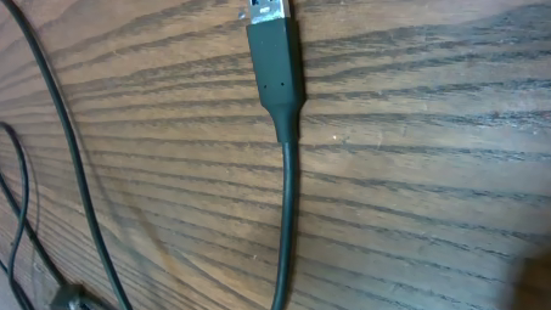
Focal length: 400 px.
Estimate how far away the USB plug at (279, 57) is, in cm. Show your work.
Physical size: about 1.4 cm
Opposite edges: (253, 63), (299, 54)
Size in pixels = sqrt((299 - 253)^2 + (63 - 54)^2) = 47 px
Distance = focal length * physical size / size in pixels = 400 * 1.4 / 47 = 11.9 cm
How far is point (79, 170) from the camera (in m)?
0.213
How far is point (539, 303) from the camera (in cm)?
9.8
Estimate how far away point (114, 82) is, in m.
0.181
